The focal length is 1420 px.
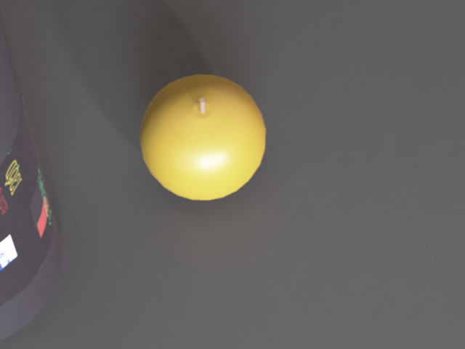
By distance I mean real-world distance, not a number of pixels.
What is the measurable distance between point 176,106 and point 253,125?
0.121ft

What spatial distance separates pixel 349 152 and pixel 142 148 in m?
0.107

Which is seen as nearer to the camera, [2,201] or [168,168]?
[2,201]

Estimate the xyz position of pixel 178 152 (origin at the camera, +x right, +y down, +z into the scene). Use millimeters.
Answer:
(-25, -10, 648)

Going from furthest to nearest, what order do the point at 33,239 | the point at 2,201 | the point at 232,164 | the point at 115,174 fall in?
the point at 115,174 > the point at 232,164 > the point at 33,239 > the point at 2,201

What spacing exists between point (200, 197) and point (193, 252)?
3.0 centimetres

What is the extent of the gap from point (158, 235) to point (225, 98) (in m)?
0.078

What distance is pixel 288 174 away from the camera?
0.697 metres

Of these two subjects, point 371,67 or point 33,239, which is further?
point 371,67

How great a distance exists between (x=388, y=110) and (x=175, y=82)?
11.6 centimetres

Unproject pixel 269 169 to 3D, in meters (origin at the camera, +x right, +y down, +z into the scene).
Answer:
(0.018, -0.002, 0.698)

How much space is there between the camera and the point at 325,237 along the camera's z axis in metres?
0.683

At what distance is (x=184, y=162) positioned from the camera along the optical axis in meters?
0.648

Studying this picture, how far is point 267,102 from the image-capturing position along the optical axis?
0.713 metres

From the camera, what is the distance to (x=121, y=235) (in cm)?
68.2

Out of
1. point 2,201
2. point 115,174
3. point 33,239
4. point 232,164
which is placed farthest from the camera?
point 115,174

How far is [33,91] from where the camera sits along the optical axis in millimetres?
714

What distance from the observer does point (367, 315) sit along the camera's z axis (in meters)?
0.667

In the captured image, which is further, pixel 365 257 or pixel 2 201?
pixel 365 257

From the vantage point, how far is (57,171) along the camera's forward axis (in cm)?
69.6

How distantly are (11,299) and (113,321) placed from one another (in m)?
0.058

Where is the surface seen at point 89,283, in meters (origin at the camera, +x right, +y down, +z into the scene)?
(-0.068, 0.052, 0.672)

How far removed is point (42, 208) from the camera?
605 millimetres
